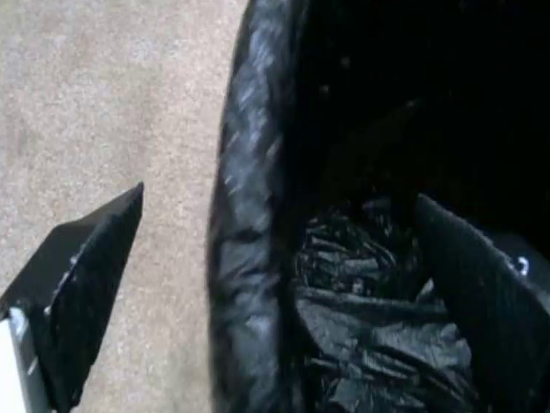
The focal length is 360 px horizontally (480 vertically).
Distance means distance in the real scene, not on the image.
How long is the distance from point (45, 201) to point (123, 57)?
0.456 feet

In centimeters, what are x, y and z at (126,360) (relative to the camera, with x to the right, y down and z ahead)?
(-12.9, 10.0, 29.9)

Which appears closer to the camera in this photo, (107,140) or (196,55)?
(107,140)

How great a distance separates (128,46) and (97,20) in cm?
4.4

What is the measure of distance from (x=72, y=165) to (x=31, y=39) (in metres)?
0.128

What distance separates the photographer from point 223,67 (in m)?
0.385

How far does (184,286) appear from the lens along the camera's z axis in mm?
320

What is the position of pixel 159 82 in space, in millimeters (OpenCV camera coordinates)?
(-123, -99, 372)

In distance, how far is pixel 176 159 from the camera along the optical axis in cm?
35.1

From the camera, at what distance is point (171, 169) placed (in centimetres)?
34.7

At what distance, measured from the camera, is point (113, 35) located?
0.379m

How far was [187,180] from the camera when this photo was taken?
0.347 m

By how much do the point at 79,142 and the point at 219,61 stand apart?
158 millimetres

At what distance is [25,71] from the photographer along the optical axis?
13.98 inches

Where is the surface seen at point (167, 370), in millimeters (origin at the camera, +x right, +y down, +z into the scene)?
(-92, 105, 299)

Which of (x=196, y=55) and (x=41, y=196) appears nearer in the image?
(x=41, y=196)

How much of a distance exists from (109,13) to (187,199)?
19.2 cm

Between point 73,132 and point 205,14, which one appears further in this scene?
point 205,14

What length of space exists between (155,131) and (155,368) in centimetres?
17.2

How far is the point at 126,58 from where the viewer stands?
1.228ft

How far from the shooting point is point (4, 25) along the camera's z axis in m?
0.365
